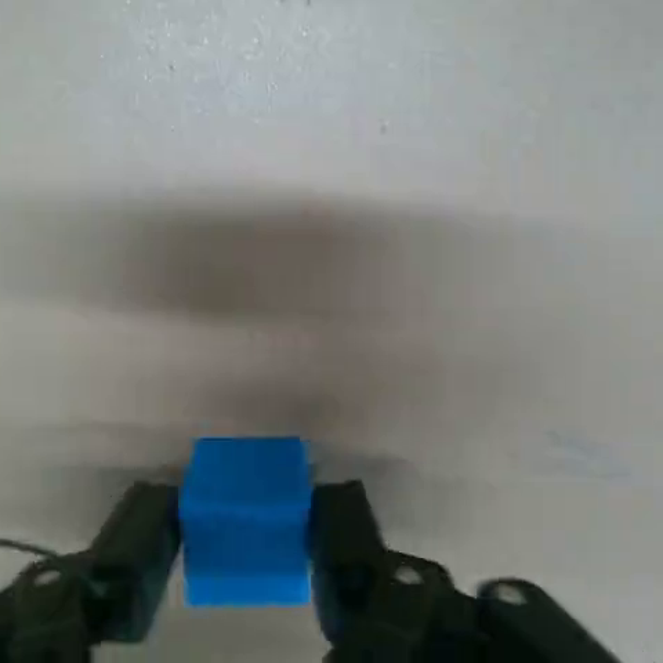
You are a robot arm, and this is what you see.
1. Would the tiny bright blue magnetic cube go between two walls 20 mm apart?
No.
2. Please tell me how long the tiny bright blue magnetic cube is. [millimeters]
Roughly 45 mm.
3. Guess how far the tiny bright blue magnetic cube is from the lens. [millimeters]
Roughly 130 mm.
